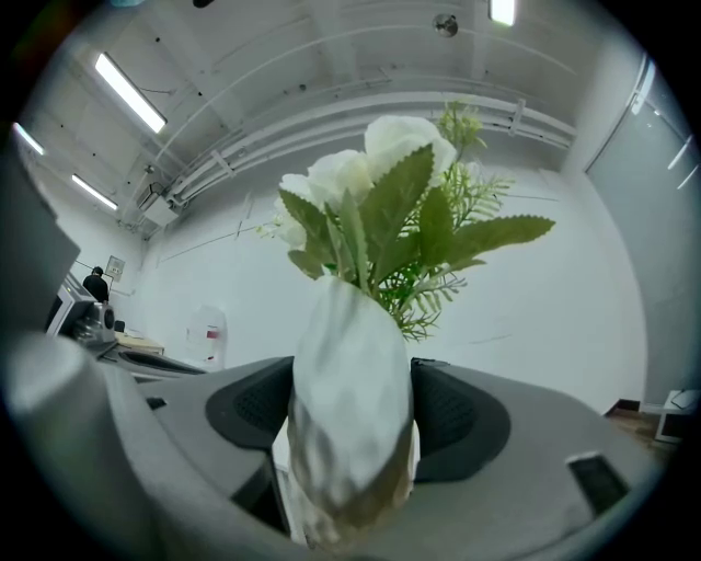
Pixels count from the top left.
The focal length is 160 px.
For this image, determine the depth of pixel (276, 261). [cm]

147.0

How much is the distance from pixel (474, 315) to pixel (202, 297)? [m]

2.753

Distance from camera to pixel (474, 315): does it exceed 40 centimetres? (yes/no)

yes

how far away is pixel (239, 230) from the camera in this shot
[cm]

180.5

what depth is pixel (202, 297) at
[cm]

163.1

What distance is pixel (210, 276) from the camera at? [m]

1.698

